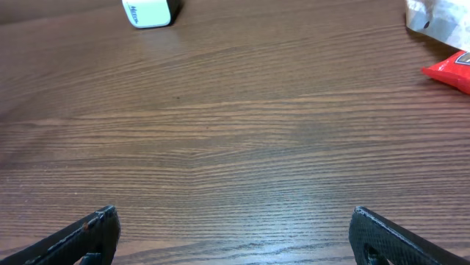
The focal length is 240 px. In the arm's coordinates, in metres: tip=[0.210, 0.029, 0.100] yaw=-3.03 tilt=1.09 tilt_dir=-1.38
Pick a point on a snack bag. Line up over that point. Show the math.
Snack bag: pixel (449, 71)
Where the gripper would land: (256, 264)
Gap right in the picture ≈ 0.201 m
Gap up in the picture ≈ 0.159 m
Picture right, in the arm's axes = (cos(yaw), sin(yaw)) = (cos(-3.03), sin(-3.03)) = (-0.994, -0.111)
Picture up, in the arm's axes = (-sin(yaw), cos(yaw)) = (0.111, -0.994)
Move = gap right * picture right + gap up * picture up = 0.201 * (-0.994, -0.111) + 0.159 * (0.111, -0.994) = (-0.182, -0.180) m
New position = tip + move = (0.210, 0.029) + (-0.182, -0.180) = (0.028, -0.151) m
Distance to move = sqrt((-0.182)^2 + (-0.180)^2) = 0.256 m
Lined up to begin with (within 0.02 m)? 0.256 >= 0.02, so no
